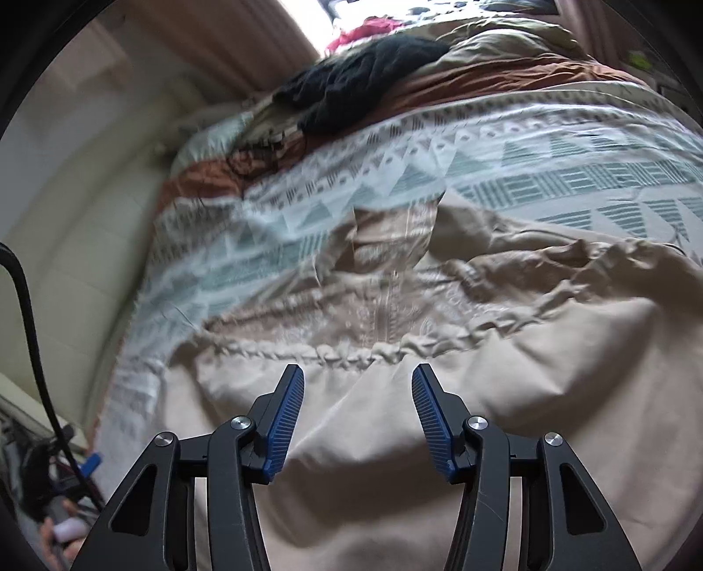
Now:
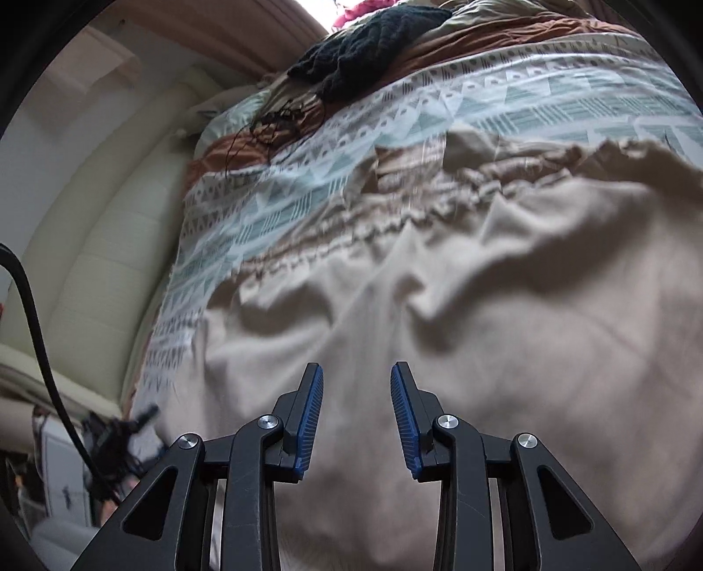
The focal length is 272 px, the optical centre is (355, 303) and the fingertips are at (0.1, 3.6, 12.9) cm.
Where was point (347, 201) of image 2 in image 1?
[319, 275]
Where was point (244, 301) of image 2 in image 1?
[200, 379]
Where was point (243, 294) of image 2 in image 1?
[200, 370]
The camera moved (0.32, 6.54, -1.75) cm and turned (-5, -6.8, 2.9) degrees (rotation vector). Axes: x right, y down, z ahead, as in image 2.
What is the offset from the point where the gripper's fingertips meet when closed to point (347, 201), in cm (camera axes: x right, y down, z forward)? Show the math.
In image 1: (319, 275)
Lens distortion: too large to triangulate
Estimated depth ≈ 30.3 cm
Right of the camera ≈ -0.9 cm
Down from the camera ≈ -11.9 cm
Offset = (right, down, depth) - fingertips = (-0.9, -11.9, 30.3) - (0.1, 3.6, 12.9) = (-1.0, -15.5, 17.4) cm
Would the fingertips close on that exact spot? no
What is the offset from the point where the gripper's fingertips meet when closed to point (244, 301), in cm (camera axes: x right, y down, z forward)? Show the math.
In image 1: (200, 379)
Lens distortion: too large to triangulate
Estimated depth ≈ 31.9 cm
Right of the camera ≈ -13.9 cm
Down from the camera ≈ -0.3 cm
Offset = (right, down, depth) - fingertips = (-13.9, -0.3, 31.9) - (0.1, 3.6, 12.9) = (-14.0, -3.9, 19.0) cm
Would the fingertips close on that exact spot? no
